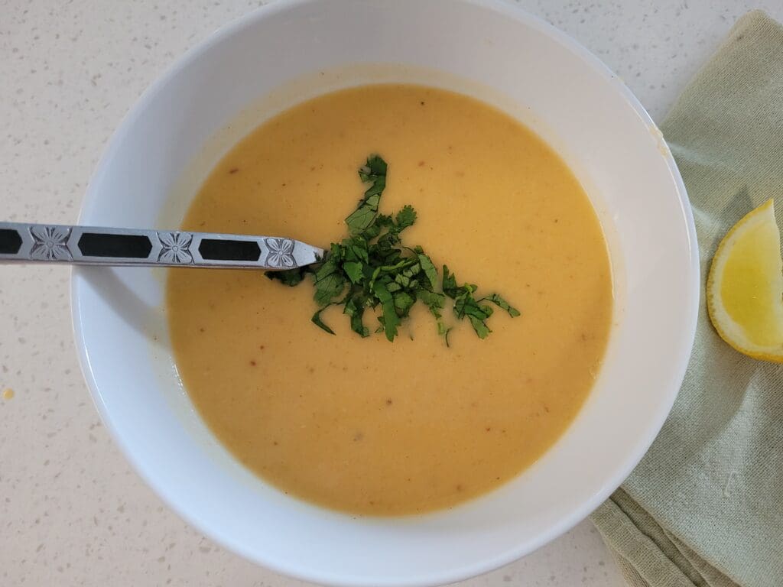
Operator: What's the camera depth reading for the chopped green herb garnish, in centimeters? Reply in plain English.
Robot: Estimated at 28.4 cm.
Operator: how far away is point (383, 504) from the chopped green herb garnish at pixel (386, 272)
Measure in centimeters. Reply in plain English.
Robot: It comes to 6.7 cm.
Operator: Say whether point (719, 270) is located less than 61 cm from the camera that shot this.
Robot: Yes.
